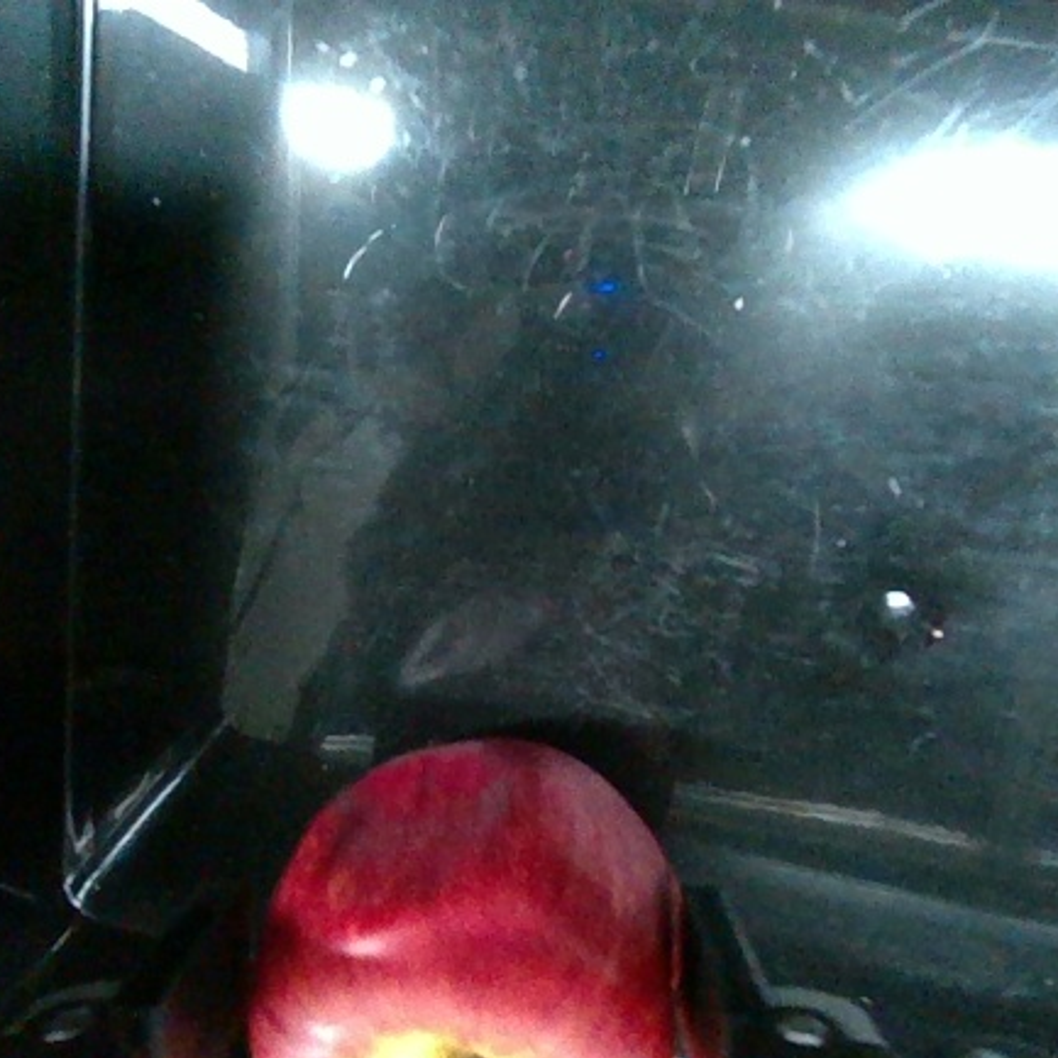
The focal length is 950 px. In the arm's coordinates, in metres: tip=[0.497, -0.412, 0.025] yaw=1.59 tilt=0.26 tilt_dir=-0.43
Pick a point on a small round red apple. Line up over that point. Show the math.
Small round red apple: at (463, 966)
Going straight down, the gripper lands at: (461, 954)
Offset right in the picture ~ 0.007 m
Offset up in the picture ~ 0.028 m
Picture right, in the arm's axes = (cos(yaw), sin(yaw)) = (cos(1.59), sin(1.59)) = (-0.019, 1.000)
Picture up, in the arm's axes = (-sin(yaw), cos(yaw)) = (-1.000, -0.019)
Move = offset right * picture right + offset up * picture up = 0.007 * (-0.019, 1.000) + 0.028 * (-1.000, -0.019) = (-0.028, 0.006) m
New position = tip + move = (0.497, -0.412) + (-0.028, 0.006) = (0.469, -0.406) m
Distance to move = sqrt((-0.028)**2 + 0.006**2) = 0.029 m
Lined up to begin with (within 0.02 m)? 0.029 >= 0.02, so no
